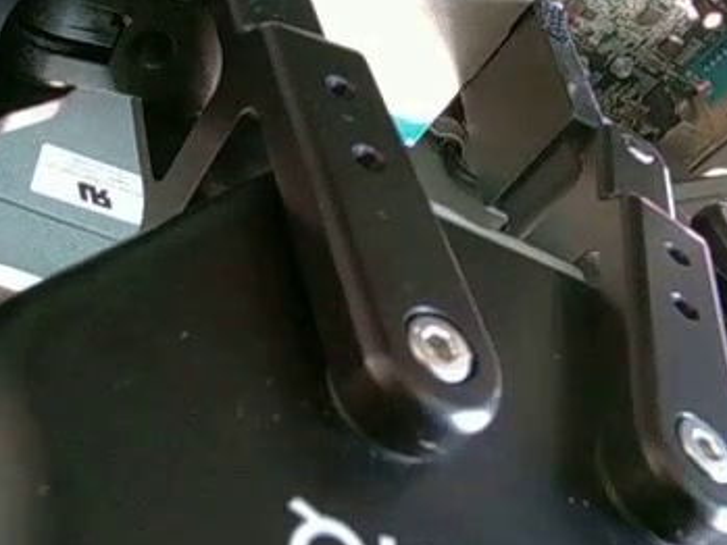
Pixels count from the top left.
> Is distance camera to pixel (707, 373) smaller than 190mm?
yep
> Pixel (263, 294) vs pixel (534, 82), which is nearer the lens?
In the comparison between pixel (263, 294) and pixel (534, 82), the closer to the camera is pixel (263, 294).
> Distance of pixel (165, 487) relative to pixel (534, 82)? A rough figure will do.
The distance separating pixel (534, 82) and pixel (165, 487) is roughly 119mm.
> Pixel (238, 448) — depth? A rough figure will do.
Pixel (238, 448) is at a depth of 67mm.
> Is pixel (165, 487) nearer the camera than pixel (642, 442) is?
yep
